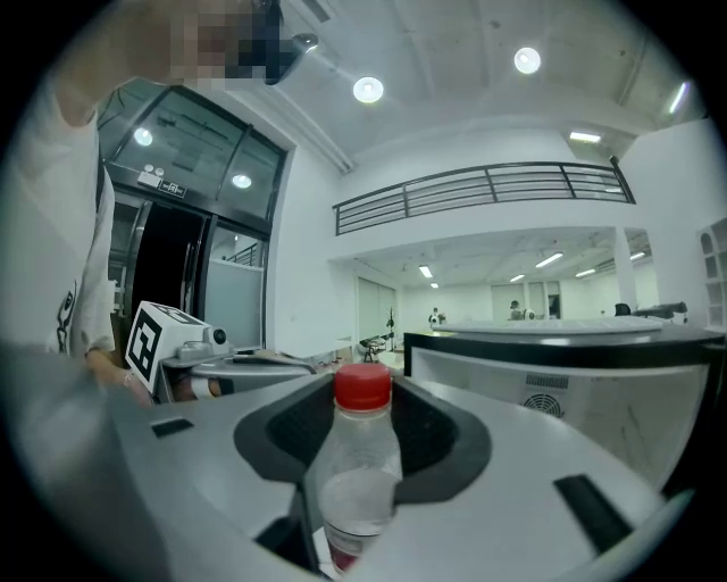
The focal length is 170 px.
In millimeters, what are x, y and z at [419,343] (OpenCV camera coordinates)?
(89, 87, 268)

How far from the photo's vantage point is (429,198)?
109.97 inches

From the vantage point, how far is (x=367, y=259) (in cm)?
445.2

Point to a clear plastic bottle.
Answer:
[358, 455]

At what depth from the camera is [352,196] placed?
362.9 centimetres

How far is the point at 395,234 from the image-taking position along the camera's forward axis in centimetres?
282.3

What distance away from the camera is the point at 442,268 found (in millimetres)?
4714

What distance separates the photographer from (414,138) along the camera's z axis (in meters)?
2.952

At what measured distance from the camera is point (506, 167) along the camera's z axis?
2117 millimetres

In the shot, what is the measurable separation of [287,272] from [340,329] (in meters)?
1.779

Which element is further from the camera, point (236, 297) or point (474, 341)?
point (236, 297)

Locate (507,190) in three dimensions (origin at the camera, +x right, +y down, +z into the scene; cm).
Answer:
(240.7, -172.6, 215.4)

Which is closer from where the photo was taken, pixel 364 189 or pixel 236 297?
pixel 236 297

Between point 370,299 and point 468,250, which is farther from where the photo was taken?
point 370,299

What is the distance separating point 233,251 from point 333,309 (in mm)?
2189

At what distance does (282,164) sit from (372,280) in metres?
4.026

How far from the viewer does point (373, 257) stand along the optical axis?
429.0cm

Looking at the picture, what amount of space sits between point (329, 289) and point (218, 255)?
2131 millimetres
